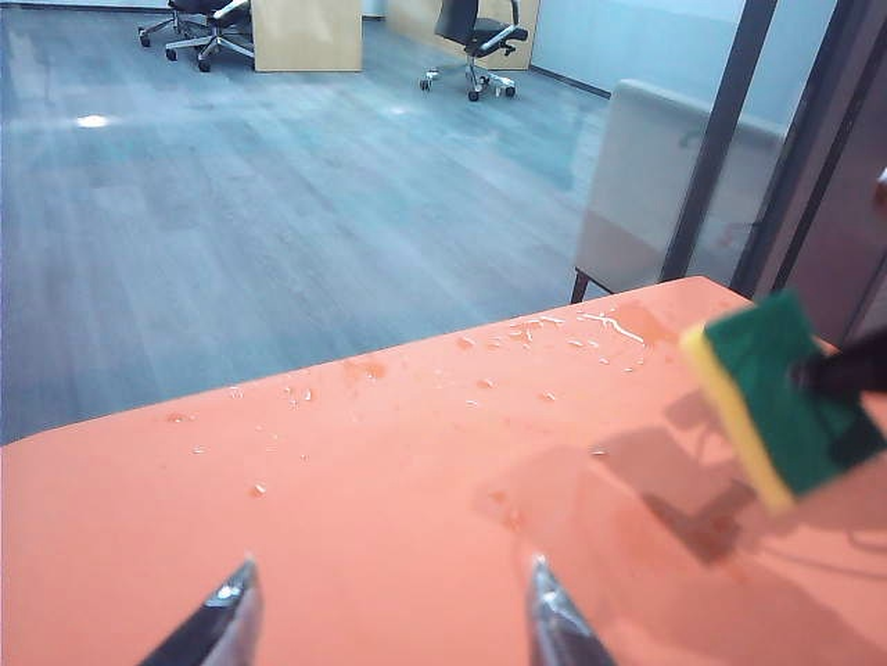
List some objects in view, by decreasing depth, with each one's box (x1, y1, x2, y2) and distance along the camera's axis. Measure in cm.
1. black office chair: [166, 0, 255, 72]; 452.2 cm
2. light wooden cabinet: [252, 0, 363, 72]; 442.1 cm
3. black office chair: [420, 0, 528, 101]; 437.1 cm
4. white chair: [572, 79, 784, 302]; 155.5 cm

